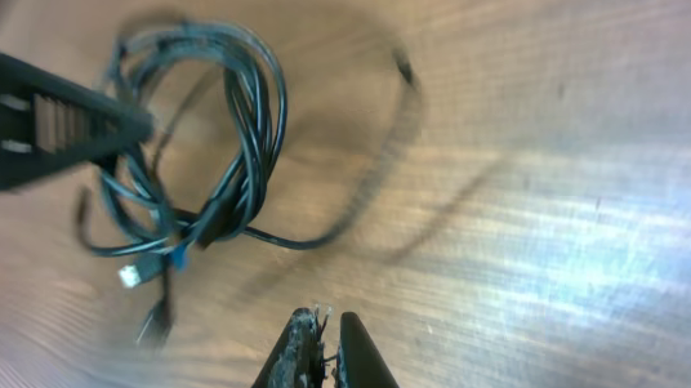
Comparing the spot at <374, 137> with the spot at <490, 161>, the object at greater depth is the spot at <374, 137>.
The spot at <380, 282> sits 28.0 cm from the camera.
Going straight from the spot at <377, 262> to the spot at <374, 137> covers 9.2 cm.
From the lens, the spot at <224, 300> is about 34.8 cm away.
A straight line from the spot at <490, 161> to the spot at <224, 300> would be 23.6 cm long.
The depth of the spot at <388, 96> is 31.3 cm.
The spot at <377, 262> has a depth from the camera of 28.5 cm.
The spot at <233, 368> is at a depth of 32.7 cm.
